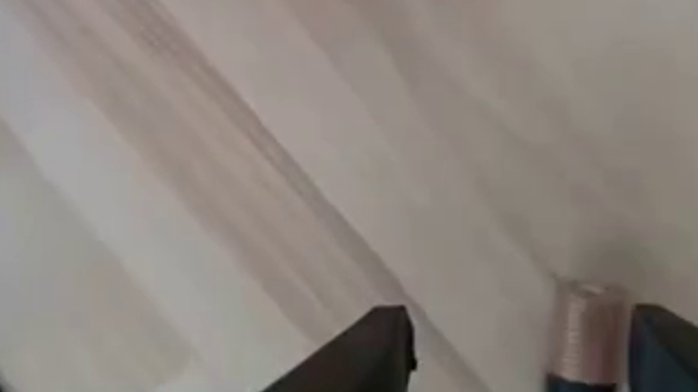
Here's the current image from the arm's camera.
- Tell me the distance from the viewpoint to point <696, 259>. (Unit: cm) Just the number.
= 13
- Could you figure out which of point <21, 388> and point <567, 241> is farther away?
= point <21, 388>
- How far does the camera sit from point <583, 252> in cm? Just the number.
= 13
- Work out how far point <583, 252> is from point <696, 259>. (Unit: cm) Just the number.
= 2
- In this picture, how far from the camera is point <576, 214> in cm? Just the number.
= 13
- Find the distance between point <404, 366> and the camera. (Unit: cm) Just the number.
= 10
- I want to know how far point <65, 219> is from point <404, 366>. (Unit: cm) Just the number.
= 10
